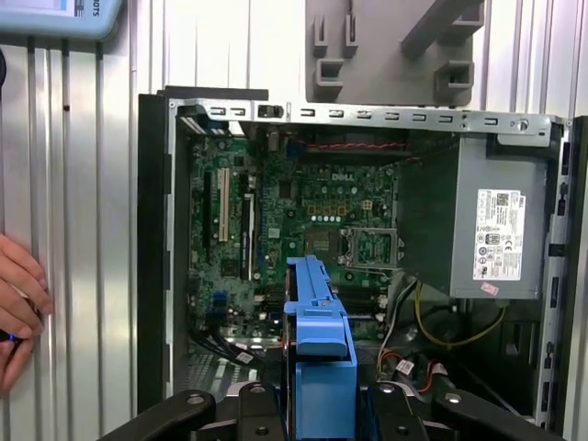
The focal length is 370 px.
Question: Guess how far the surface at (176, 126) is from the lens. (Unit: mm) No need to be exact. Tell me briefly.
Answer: About 291 millimetres from the camera.

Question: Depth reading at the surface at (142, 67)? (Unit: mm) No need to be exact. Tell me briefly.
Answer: Somewhere near 442 millimetres.

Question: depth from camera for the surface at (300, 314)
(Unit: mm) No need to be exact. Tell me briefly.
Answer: Estimated at 143 millimetres.

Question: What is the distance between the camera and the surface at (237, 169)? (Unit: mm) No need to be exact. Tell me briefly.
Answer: Estimated at 434 millimetres.

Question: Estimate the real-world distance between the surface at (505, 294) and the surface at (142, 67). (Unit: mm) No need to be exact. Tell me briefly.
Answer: Around 463 millimetres, point to point.

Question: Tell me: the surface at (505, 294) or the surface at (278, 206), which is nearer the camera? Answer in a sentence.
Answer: The surface at (505, 294) is nearer the lens.

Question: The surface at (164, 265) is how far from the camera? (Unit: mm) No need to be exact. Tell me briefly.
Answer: Estimated at 286 millimetres.

